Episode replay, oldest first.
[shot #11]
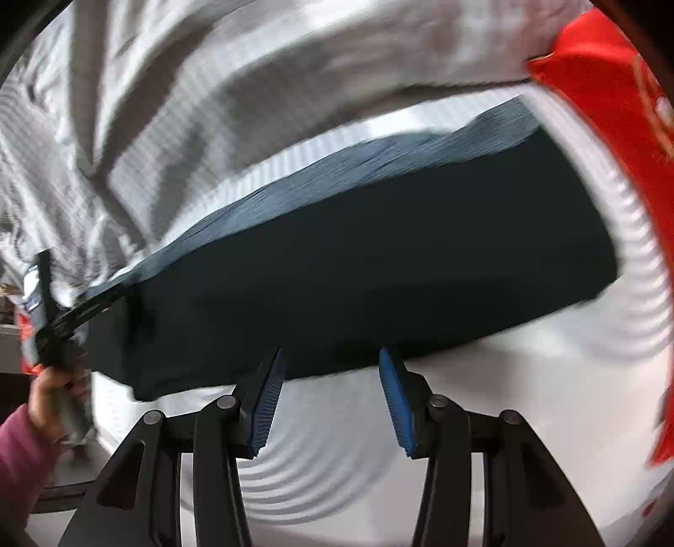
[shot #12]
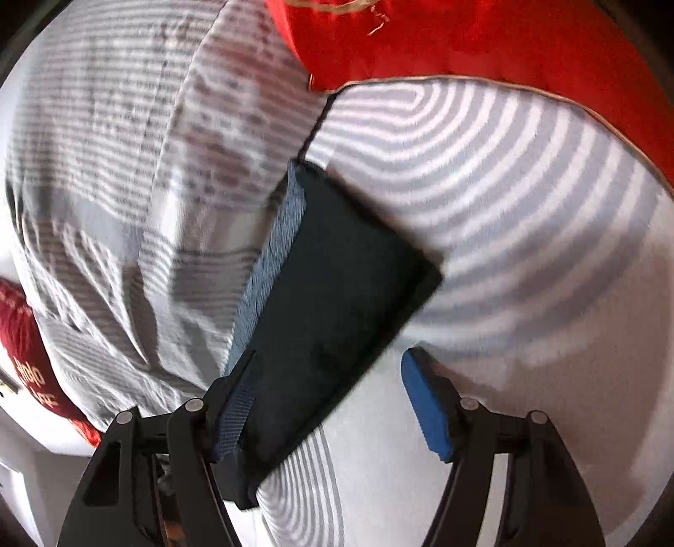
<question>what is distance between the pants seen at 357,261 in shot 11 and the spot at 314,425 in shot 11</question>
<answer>Approx. 12.6 centimeters</answer>
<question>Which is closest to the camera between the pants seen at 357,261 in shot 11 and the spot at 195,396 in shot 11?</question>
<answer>The pants seen at 357,261 in shot 11</answer>
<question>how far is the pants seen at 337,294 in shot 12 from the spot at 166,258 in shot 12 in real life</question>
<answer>Approx. 23.3 centimeters</answer>
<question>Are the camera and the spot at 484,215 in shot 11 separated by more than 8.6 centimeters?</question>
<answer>Yes</answer>
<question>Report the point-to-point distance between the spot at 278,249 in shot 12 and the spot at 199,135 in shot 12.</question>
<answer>Approx. 14.7 centimeters</answer>
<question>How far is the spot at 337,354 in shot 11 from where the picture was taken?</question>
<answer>Approx. 17.5 centimeters</answer>
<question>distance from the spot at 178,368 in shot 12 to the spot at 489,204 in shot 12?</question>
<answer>Approx. 52.2 centimeters</answer>
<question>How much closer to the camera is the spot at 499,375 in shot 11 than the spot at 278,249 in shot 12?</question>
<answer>7.8 centimeters</answer>
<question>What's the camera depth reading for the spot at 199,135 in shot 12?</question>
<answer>Approx. 20.0 centimeters</answer>
